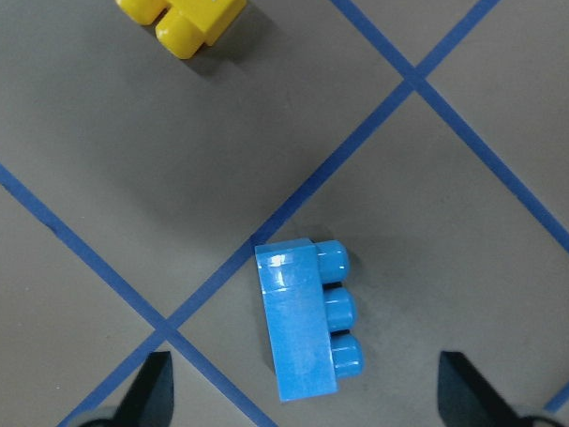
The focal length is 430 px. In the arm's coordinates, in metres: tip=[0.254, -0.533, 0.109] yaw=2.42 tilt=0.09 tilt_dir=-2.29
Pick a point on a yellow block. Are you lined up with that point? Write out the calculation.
Yellow block: at (202, 5)
Spot straight below the gripper: (296, 295)
Offset right in the picture ~ -0.052 m
Offset up in the picture ~ 0.173 m
Picture right, in the arm's axes = (cos(yaw), sin(yaw)) = (cos(2.42), sin(2.42)) = (-0.751, 0.661)
Picture up, in the arm's axes = (-sin(yaw), cos(yaw)) = (-0.661, -0.751)
Move = offset right * picture right + offset up * picture up = -0.052 * (-0.751, 0.661) + 0.173 * (-0.661, -0.751) = (-0.075, -0.164) m
Goal = tip + move = (0.254, -0.533) + (-0.075, -0.164) = (0.179, -0.697) m
Distance to move = sqrt((-0.075)**2 + (-0.164)**2) = 0.180 m
Lined up (within 0.02 m)? 0.180 >= 0.02, so no
